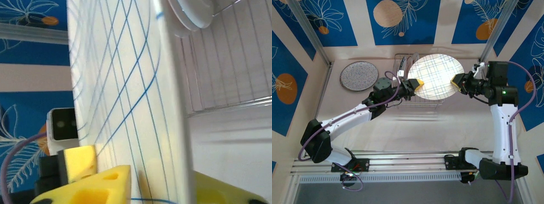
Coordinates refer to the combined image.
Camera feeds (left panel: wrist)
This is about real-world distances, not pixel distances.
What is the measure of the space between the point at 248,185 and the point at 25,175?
71.0cm

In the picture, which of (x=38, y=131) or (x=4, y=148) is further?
(x=38, y=131)

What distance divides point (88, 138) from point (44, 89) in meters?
0.72

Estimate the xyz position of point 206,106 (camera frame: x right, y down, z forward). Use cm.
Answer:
(16.9, 1.1, 51.9)

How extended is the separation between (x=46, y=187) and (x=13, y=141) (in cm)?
63.9

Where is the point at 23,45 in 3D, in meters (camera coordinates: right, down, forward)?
(-0.439, -0.222, 0.872)

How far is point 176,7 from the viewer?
37.8 centimetres

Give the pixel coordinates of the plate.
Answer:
(121, 75)

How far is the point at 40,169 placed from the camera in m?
0.25

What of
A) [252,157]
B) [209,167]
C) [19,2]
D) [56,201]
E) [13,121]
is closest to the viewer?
[56,201]

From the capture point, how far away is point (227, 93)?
464 mm

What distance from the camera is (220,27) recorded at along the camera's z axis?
0.47 meters

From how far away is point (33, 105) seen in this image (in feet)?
2.77

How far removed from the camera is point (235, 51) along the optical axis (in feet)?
1.42

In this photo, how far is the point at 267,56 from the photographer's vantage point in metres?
0.37

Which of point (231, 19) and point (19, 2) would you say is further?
point (19, 2)

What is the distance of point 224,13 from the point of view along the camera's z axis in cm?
45.1

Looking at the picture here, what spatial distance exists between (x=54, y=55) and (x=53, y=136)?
2.395ft
